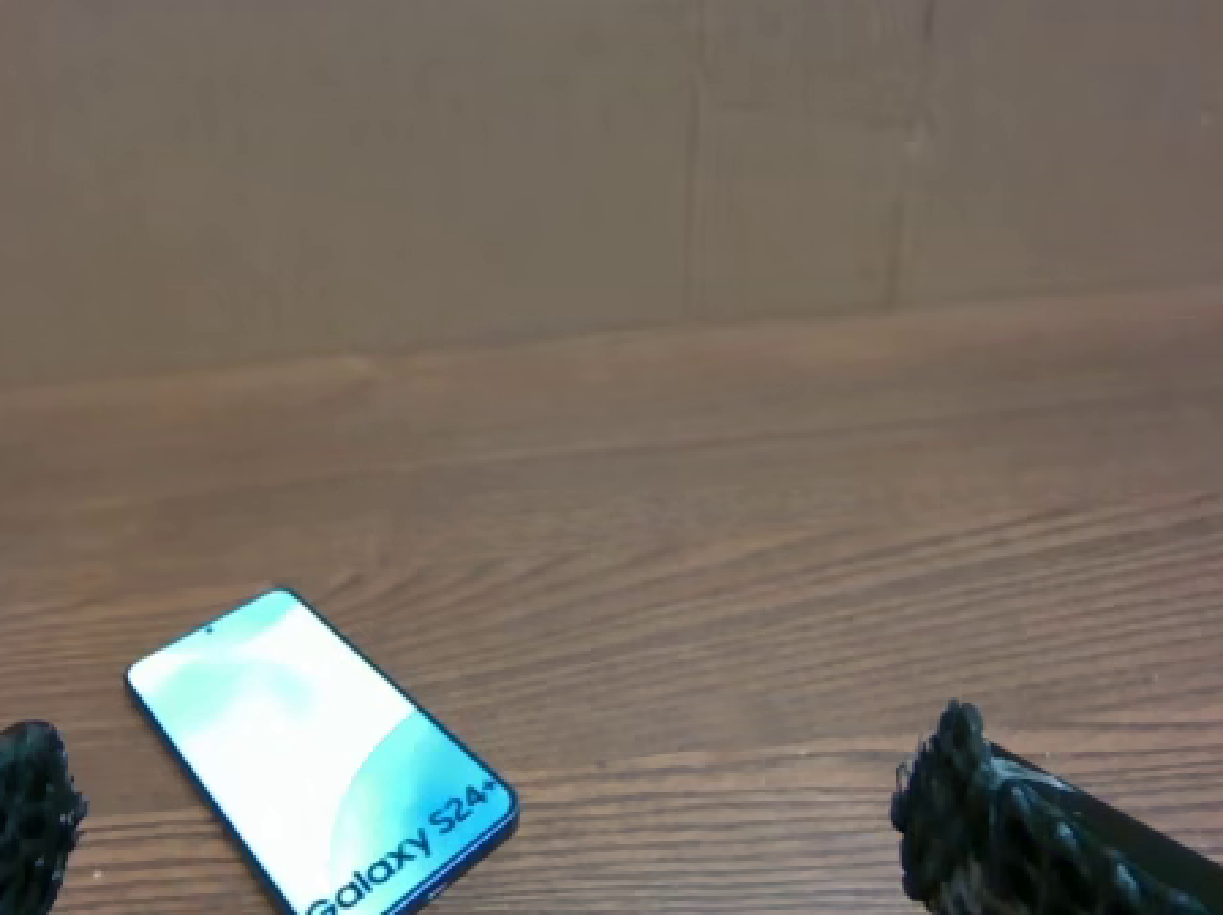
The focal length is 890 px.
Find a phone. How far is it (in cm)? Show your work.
Position in the image: (360, 801)
Opposite edges: (227, 825), (401, 690)
Size in pixels = sqrt((401 - 227)^2 + (825 - 690)^2) = 220 px
Physical size ≈ 7.3 cm
Depth = focal length * physical size / size in pixels = 890 * 7.3 / 220 = 29.5 cm
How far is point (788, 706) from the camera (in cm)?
31.7
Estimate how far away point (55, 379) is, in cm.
61.2
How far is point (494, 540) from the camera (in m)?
0.42
